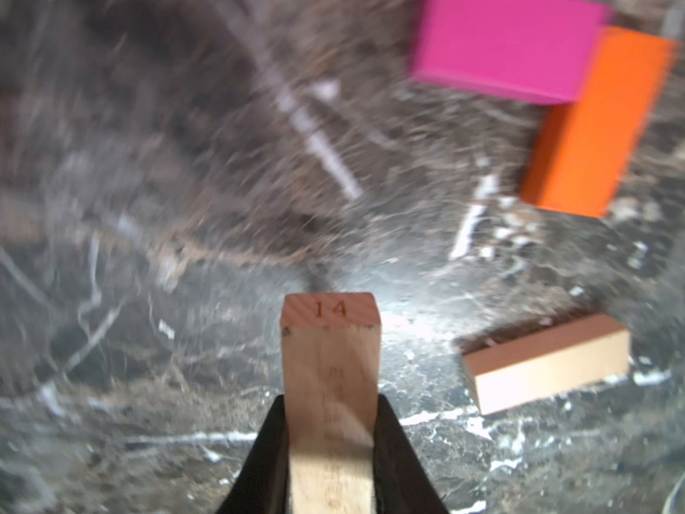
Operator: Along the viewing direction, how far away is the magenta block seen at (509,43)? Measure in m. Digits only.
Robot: 0.100
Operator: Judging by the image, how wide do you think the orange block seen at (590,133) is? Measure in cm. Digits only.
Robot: 3.2
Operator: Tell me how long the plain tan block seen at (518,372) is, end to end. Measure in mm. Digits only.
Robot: 77
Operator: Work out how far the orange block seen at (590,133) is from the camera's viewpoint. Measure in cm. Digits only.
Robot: 11.0
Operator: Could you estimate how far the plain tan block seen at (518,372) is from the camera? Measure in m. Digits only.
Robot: 0.143
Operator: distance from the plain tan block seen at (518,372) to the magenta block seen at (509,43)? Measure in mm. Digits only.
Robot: 133
